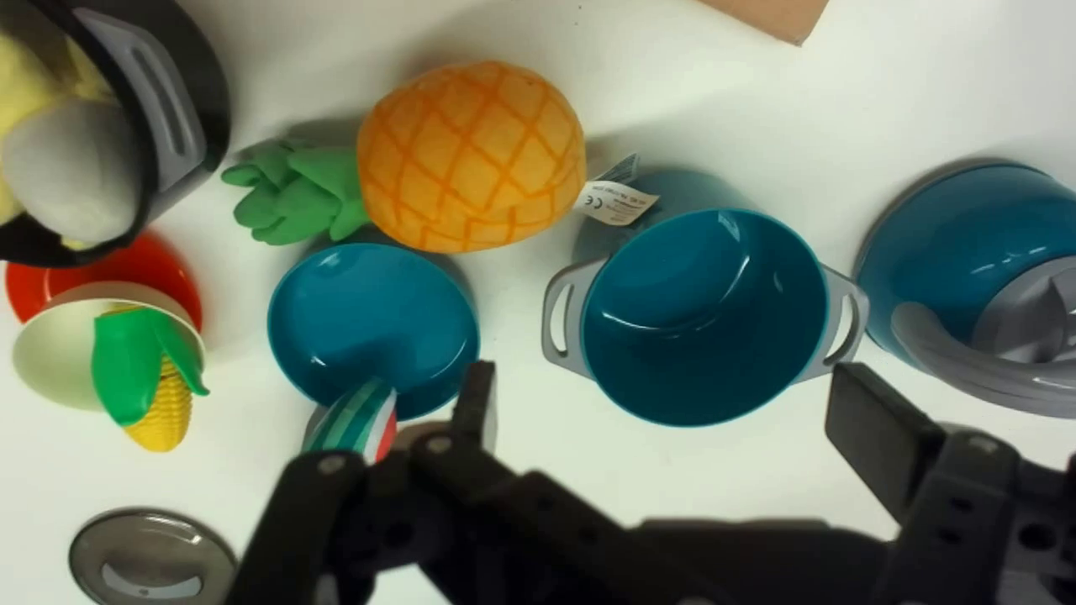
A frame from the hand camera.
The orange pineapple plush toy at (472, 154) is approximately 9.4 cm in width.
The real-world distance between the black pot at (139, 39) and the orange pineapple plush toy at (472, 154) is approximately 11.8 cm.
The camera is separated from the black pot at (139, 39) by 21.0 cm.
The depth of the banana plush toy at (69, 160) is 22.3 cm.
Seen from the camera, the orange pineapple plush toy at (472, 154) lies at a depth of 23.7 cm.
